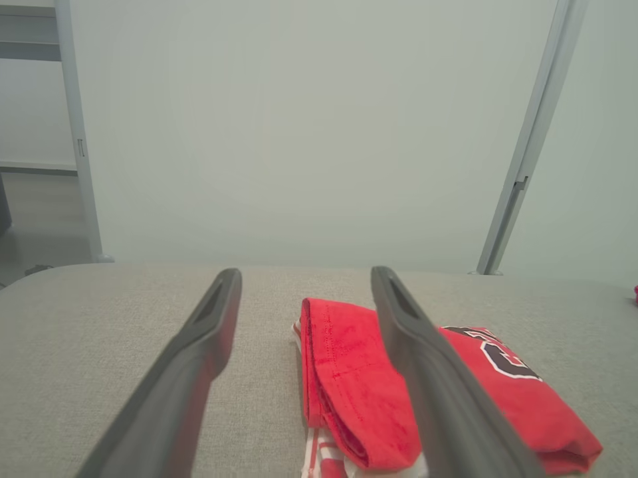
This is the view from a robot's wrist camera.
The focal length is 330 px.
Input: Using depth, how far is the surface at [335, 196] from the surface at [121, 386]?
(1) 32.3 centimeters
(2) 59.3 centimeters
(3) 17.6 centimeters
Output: 2
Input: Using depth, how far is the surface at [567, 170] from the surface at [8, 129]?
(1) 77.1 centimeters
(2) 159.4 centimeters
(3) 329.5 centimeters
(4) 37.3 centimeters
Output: 3
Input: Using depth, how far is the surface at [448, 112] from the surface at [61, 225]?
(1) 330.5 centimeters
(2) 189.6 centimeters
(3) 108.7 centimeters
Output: 2
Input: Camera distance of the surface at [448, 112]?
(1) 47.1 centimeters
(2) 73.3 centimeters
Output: 2
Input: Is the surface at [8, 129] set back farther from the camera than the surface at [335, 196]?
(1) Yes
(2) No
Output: 1
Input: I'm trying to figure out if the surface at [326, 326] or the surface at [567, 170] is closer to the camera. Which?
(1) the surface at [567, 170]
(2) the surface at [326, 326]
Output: 2
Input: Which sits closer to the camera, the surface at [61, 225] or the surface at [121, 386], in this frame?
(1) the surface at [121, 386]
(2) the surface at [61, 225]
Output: 1
